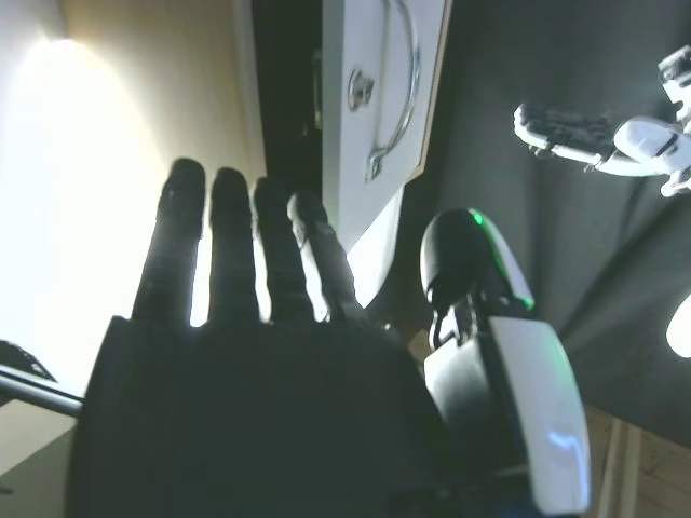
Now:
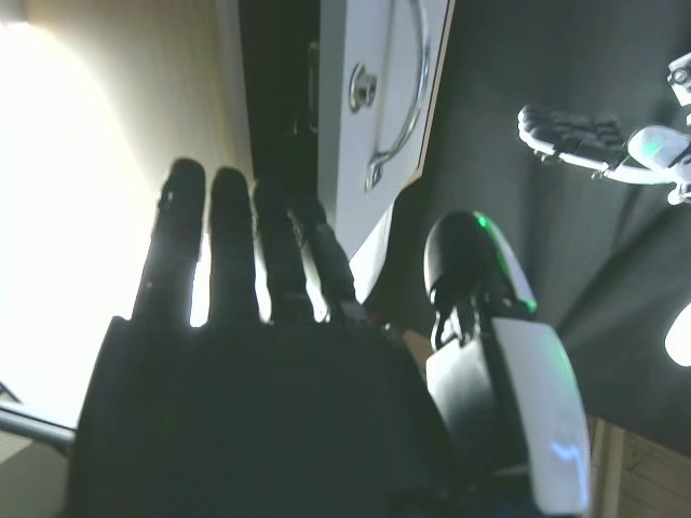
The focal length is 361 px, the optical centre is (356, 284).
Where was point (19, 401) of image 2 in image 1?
[53, 379]
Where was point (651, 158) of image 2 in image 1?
[637, 149]
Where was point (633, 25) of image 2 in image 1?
[632, 24]
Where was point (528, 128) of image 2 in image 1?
[523, 124]
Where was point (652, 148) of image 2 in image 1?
[637, 140]
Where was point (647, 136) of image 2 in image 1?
[631, 128]
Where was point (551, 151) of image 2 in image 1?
[544, 145]
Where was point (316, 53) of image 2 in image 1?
[319, 59]
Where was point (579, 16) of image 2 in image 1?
[578, 17]
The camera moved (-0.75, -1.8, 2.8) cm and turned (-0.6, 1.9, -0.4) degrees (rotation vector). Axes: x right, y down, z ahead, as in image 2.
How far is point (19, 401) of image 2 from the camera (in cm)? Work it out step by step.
Same point in image 1: (53, 379)
Lens distortion: too large to triangulate
Depth by eye ≈ 33.7 cm
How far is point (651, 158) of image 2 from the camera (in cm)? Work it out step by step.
Same point in image 1: (637, 149)
Lens distortion: too large to triangulate
Depth by eye ≈ 33.1 cm
